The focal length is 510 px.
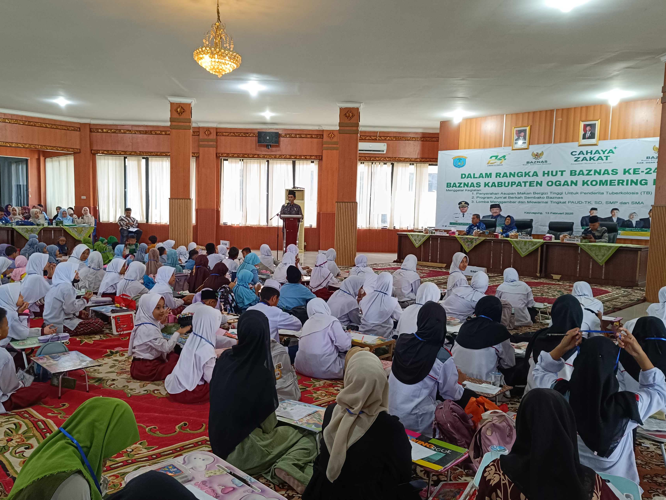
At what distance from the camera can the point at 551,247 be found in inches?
423

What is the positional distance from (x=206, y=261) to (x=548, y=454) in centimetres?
638

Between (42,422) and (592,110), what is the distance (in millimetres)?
11853

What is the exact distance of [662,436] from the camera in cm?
292

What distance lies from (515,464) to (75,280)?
726 cm

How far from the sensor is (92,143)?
47.3 ft

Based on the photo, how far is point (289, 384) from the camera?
3850 mm

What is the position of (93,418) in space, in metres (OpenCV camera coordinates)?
(-0.80, 0.56, 1.67)

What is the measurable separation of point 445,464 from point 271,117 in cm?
1239

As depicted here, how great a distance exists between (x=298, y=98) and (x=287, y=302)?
22.2 feet

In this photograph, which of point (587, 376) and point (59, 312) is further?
point (59, 312)

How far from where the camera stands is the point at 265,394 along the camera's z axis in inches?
109

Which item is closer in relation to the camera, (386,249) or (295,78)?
(295,78)

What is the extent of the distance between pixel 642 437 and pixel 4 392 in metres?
4.42

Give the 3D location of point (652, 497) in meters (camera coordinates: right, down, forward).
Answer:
(1.68, 1.30, 2.78)

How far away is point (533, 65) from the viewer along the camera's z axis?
8460mm

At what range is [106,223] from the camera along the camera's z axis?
48.2ft

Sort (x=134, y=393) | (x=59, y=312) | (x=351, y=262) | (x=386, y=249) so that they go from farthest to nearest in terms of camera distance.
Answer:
(x=386, y=249) > (x=351, y=262) > (x=59, y=312) > (x=134, y=393)

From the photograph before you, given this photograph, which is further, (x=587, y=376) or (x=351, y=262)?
(x=351, y=262)

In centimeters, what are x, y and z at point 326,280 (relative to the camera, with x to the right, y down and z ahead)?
(-10, 47, 775)

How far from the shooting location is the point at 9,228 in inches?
442

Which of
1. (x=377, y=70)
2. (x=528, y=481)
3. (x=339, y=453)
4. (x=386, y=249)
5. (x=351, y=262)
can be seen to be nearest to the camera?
(x=528, y=481)

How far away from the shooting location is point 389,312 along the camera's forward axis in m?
5.59
